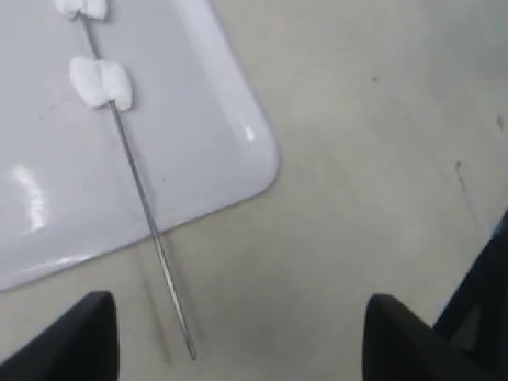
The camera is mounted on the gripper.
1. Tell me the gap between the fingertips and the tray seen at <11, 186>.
Roughly 147 mm.
